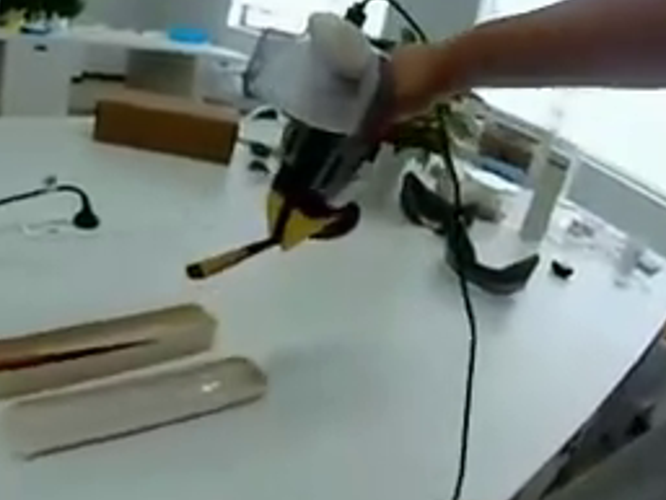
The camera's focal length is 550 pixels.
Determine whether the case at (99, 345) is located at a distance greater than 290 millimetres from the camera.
Yep

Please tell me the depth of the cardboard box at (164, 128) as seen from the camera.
Relative to the camera, the cardboard box at (164, 128) sits at a depth of 1076 millimetres.

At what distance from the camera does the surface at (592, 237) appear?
The camera is separated from the surface at (592, 237) by 1553 millimetres.

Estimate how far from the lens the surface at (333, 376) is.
The z-distance from the camera to the surface at (333, 376) is 560 millimetres.

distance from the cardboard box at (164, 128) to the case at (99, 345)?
Between the cardboard box at (164, 128) and the case at (99, 345), the distance is 708 millimetres.

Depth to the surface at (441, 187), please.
Measured from the camera, the surface at (441, 187) is 1196 millimetres away.

